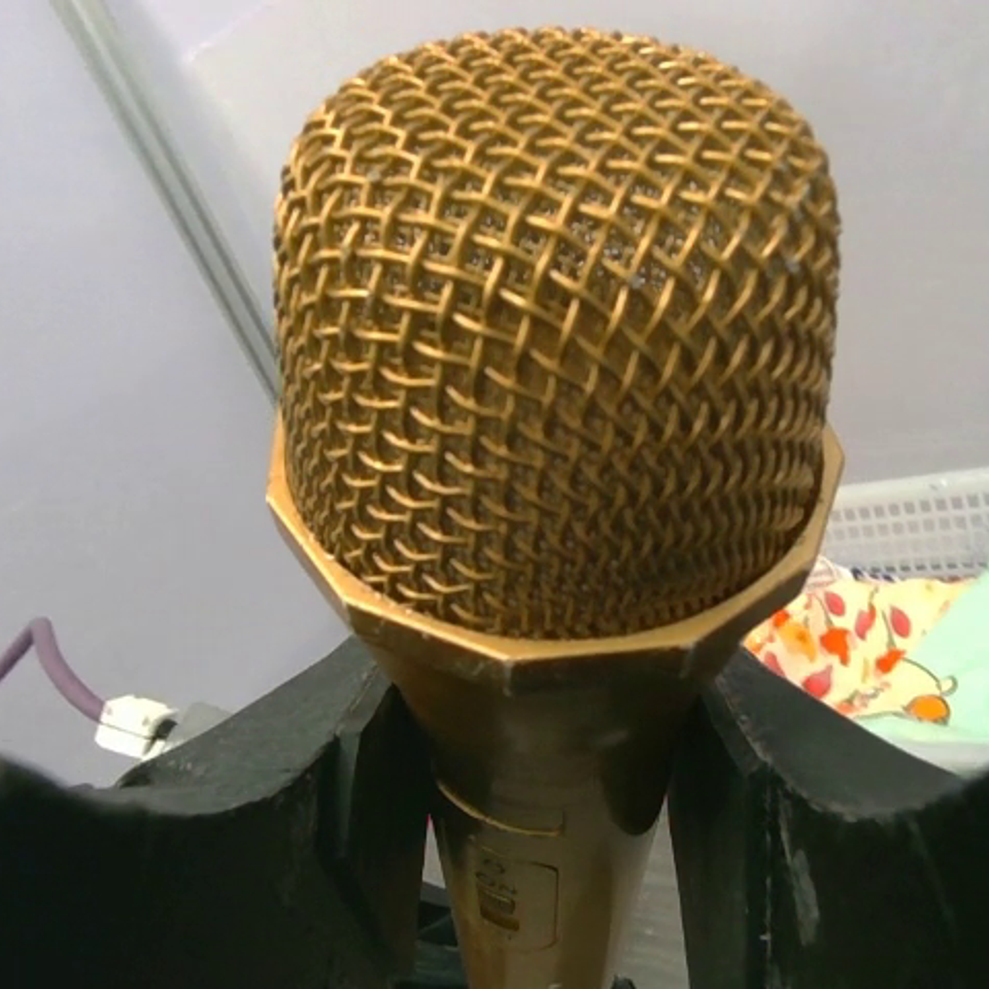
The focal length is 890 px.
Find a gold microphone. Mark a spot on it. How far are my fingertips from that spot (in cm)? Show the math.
Where the fingertips would meet: at (549, 614), depth ≈ 14.9 cm
Gold microphone: at (557, 458), depth ≈ 6.8 cm
Ahead = object depth - fingertip depth = 6.8 - 14.9 = -8.1 cm
Right of the fingertips ≈ 0.2 cm
Down from the fingertips ≈ -2.2 cm
Straight-line distance = √(ahead² + right² + down²) = √((-8.1)² + 0.2² + (-2.2)²) = 8.4 cm
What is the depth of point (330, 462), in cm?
7.3
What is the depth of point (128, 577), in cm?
85.3
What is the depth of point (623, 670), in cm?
7.7
